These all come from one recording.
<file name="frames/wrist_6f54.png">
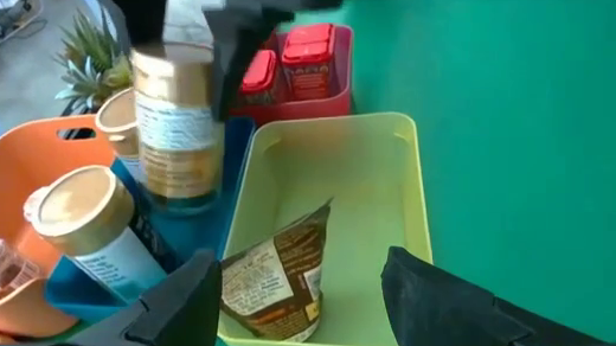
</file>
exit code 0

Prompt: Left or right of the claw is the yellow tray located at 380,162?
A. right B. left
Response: A

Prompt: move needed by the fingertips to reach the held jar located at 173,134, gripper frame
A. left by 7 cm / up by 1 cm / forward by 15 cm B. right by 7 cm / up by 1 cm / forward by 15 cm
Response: A

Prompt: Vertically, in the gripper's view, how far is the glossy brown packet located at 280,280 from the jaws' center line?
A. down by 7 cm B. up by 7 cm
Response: A

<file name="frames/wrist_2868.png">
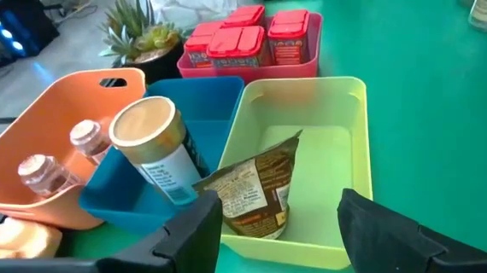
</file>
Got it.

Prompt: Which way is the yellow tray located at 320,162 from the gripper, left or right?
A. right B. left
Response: A

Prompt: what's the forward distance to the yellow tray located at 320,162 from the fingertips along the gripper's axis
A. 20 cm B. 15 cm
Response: A

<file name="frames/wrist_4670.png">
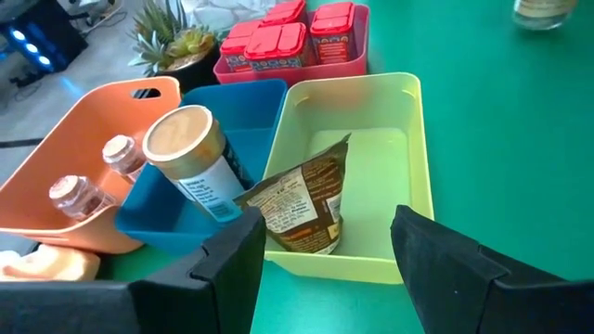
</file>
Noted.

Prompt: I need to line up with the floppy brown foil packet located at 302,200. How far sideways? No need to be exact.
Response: left by 1 cm

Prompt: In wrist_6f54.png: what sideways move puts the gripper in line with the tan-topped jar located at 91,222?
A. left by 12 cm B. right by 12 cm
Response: A

